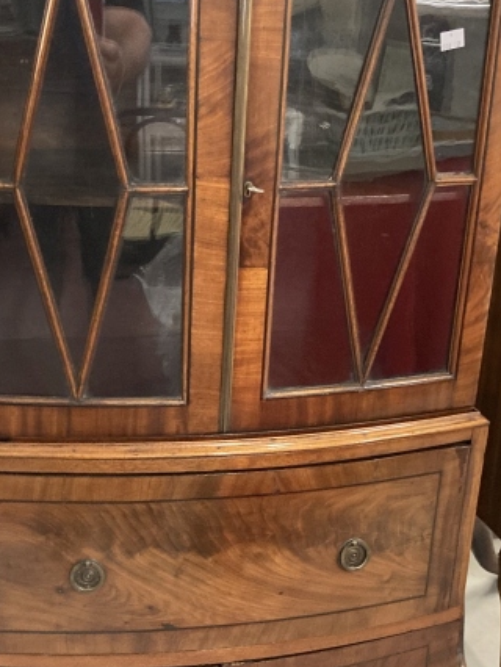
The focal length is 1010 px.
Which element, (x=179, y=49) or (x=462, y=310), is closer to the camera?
(x=179, y=49)

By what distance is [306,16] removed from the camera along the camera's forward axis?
3.62 ft

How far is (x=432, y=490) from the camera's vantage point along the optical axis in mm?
1310

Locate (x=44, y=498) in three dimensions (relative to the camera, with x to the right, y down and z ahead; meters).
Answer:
(-0.24, 0.19, 1.16)

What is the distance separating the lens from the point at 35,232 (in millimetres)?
1110

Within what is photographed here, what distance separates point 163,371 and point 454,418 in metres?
0.39

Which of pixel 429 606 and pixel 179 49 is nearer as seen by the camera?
pixel 179 49

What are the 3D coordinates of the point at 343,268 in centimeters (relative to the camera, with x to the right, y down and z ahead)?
(11, -7, 120)

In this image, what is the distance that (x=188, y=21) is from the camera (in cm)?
106

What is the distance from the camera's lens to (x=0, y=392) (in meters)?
1.16

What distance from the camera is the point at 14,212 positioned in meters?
1.10

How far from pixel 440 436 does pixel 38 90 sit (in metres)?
0.63

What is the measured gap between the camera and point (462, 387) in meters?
1.31

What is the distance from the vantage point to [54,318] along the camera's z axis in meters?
1.14

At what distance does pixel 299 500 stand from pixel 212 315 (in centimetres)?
26

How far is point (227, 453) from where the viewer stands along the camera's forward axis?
118 centimetres

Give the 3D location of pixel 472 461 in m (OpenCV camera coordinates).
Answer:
(0.28, 0.17, 1.32)

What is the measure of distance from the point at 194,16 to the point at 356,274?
1.13ft

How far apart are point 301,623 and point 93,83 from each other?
70cm

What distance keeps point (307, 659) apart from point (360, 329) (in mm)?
436
